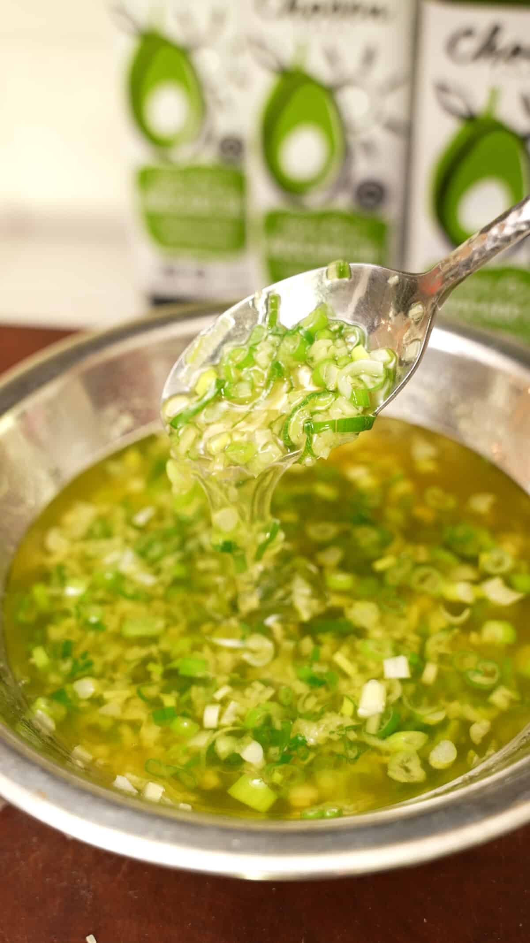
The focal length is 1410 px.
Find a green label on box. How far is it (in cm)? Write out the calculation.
Pixel: (320, 240)
Edges: (263, 245), (386, 235)
Size in the image = sqrt((386 - 263)^2 + (245 - 235)^2) = 123 px
True size ≈ 6.1 cm
Distance = focal length * true size / size in the image = 1410 * 6.1 / 123 = 69.9 cm
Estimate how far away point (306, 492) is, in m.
0.580
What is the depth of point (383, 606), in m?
0.528
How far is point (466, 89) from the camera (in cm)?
61.9
